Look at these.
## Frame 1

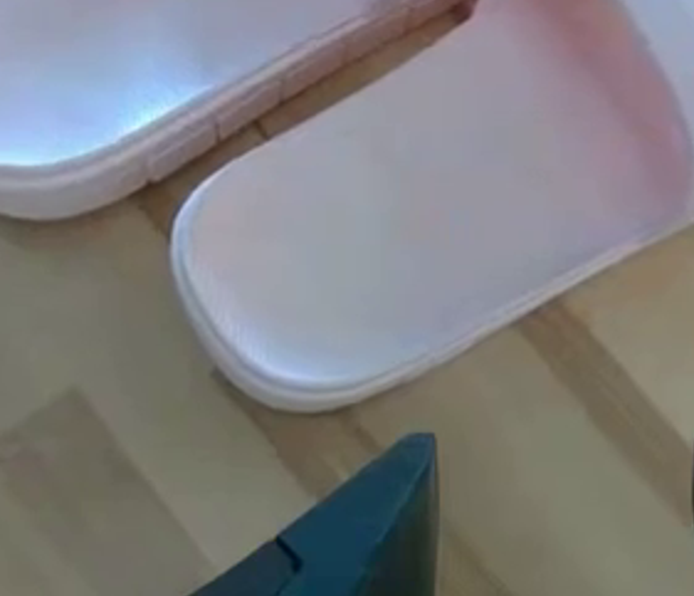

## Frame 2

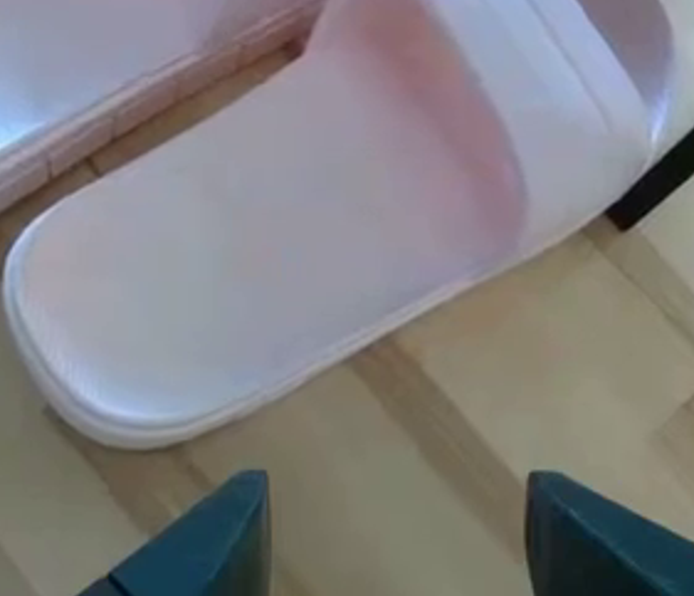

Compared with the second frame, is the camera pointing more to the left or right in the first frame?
Left.

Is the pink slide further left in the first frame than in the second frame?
No.

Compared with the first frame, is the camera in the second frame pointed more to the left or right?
Right.

